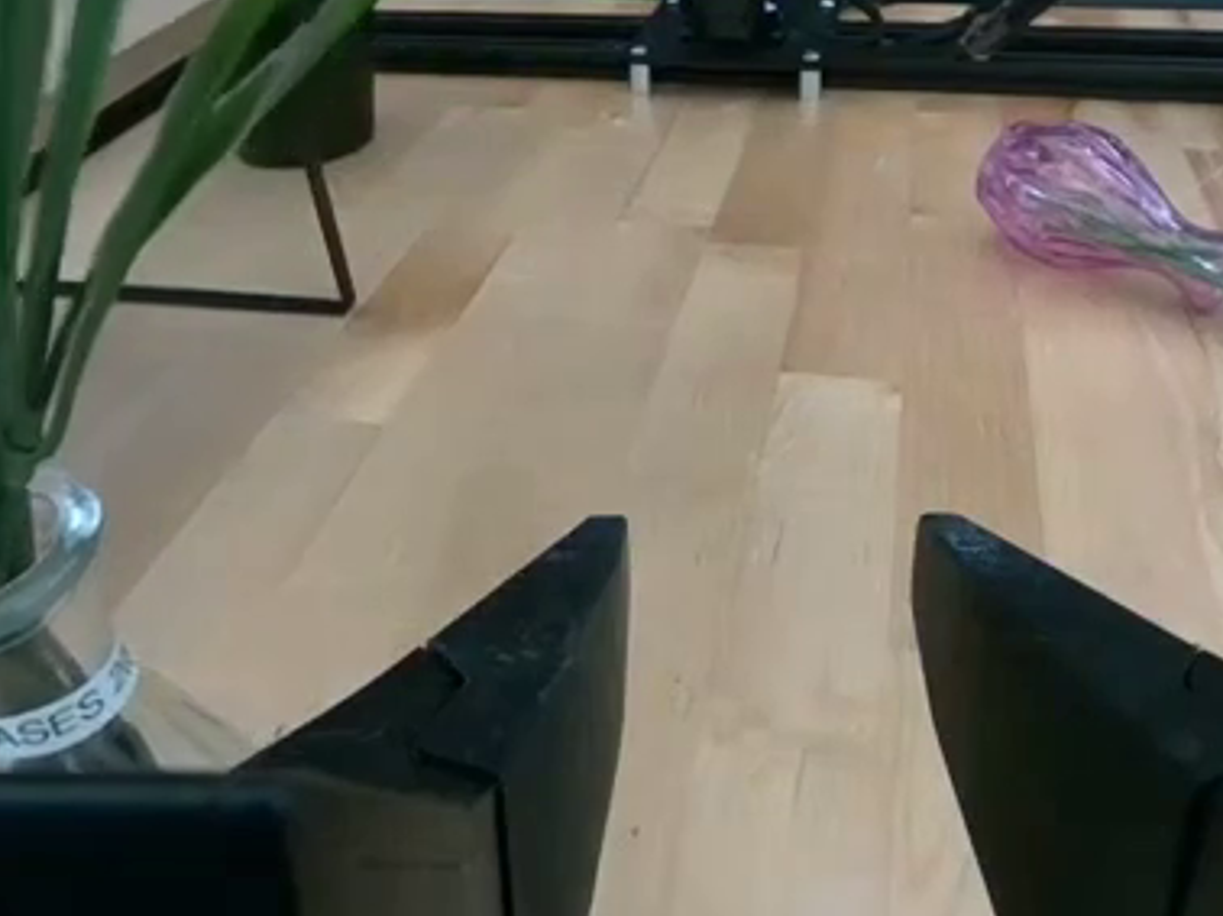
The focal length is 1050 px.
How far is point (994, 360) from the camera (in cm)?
41.4
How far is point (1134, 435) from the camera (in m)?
0.37
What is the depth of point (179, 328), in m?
0.46
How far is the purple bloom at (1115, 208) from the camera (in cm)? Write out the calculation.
Physical span ≈ 4.8 cm
Opposite edges: (1080, 267), (1142, 165)
Apparent span = √((1142 - 1080)² + (267 - 165)²) = 119 px
Depth = focal length × physical span / apparent span = 1050 × 4.8 / 119 = 42.4 cm
